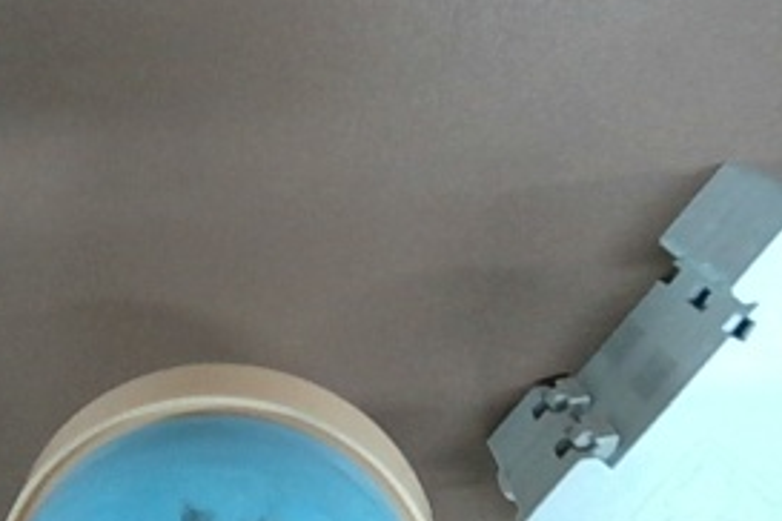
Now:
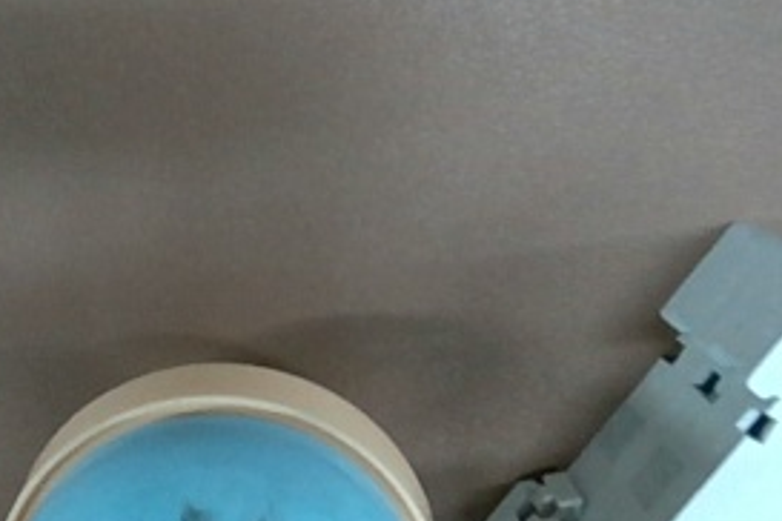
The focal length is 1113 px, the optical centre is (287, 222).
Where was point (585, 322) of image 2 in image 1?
[594, 247]
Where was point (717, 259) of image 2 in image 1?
[709, 193]
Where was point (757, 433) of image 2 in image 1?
[739, 333]
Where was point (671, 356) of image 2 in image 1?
[668, 278]
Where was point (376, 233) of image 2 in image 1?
[416, 167]
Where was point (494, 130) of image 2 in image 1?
[520, 79]
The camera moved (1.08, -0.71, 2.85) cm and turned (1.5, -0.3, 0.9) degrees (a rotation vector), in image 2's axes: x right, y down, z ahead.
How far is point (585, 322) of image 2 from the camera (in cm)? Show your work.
In image 1: (594, 247)
Lens distortion: small
Without the rotation = (594, 247) rotated by (-1.5, 0.3, -0.9) degrees = (601, 271)
Shift in y = 271 - 322 = -51 px
Pixels from centre = 271 - 222 = 49 px
Depth = (focal length × move down - pixels from centre × move ahead) / shift = (1113 × (-0.71) - 49 × 2.85) / (-51) = (-790.23 - 139.65) / (-51) = -929.88 / (-51) = 18.2 cm
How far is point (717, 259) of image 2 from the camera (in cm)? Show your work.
In image 1: (709, 193)
Lens distortion: small
Without the rotation = (709, 193) rotated by (-1.5, 0.3, -0.9) degrees = (715, 215)
Shift in y = 215 - 259 = -44 px
Pixels from centre = 215 - 222 = -7 px
Depth = (focal length × move down - pixels from centre × move ahead) / shift = (1113 × (-0.71) - (-7) × 2.85) / (-44) = (-790.23 - (-19.95)) / (-44) = -770.28 / (-44) = 17.5 cm
